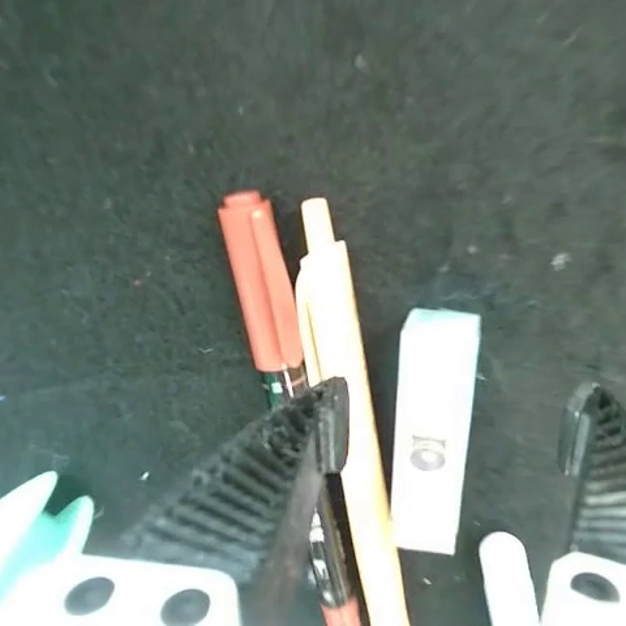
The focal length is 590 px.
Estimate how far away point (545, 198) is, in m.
0.14
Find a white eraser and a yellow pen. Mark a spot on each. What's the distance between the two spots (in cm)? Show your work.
White eraser: at (433, 432), depth ≈ 14.9 cm
Yellow pen: at (342, 354), depth ≈ 14.1 cm
Gap across the image ≈ 3.0 cm
Depth gap = 14.9 - 14.1 = 0.8 cm
Total distance = √(gap across the image² + depth gap²) = √(3.0² + 0.8²) = 3.1 cm
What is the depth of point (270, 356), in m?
0.14
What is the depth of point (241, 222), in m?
0.14
